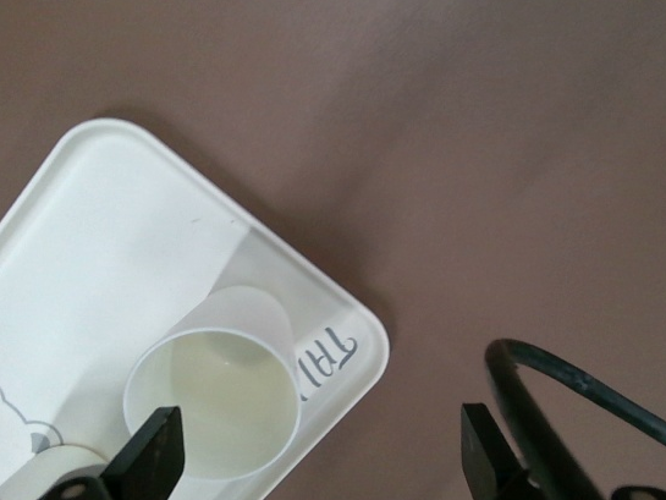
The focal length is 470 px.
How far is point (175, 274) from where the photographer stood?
279 millimetres

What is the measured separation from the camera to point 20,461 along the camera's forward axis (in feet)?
1.025

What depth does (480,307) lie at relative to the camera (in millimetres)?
290

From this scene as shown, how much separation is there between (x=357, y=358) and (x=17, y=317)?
0.203 metres

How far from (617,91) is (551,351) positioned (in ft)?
0.531

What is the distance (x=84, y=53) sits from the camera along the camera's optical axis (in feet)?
0.814

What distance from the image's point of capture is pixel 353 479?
322mm

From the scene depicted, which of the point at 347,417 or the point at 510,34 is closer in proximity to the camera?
the point at 510,34

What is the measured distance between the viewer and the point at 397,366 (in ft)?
0.984

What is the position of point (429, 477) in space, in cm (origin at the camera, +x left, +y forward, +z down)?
(-6.6, 32.2, 15.5)

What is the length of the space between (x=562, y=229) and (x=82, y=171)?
27.6 cm

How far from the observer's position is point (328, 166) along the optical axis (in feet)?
0.874

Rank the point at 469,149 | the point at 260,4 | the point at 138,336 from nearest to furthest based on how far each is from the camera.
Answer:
1. the point at 260,4
2. the point at 469,149
3. the point at 138,336

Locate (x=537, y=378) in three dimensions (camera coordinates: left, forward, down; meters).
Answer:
(-0.133, 0.303, 0.084)

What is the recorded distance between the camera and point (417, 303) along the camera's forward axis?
28.9 cm

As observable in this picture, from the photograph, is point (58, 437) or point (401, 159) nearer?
point (401, 159)

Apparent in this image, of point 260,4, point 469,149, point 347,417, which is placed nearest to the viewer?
point 260,4

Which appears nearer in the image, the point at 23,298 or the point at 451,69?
the point at 451,69

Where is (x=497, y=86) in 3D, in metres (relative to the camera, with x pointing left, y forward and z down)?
(-0.092, 0.256, -0.091)

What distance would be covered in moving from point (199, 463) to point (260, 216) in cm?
13.0

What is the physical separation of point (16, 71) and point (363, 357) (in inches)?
9.77

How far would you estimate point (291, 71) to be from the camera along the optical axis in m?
0.252

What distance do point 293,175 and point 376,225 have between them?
0.183 feet
